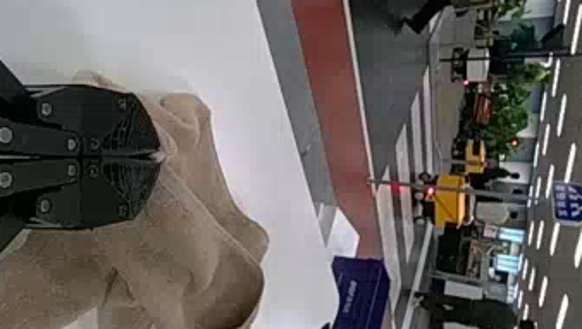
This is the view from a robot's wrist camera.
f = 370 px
How far from the camera would you say the surface at (572, 285) is?
6.41 m
How far away from the viewer does the surface at (498, 9) sit?
7.58 m
Which object lies further away from the lens, the surface at (562, 291) or the surface at (445, 266)?
The surface at (445, 266)
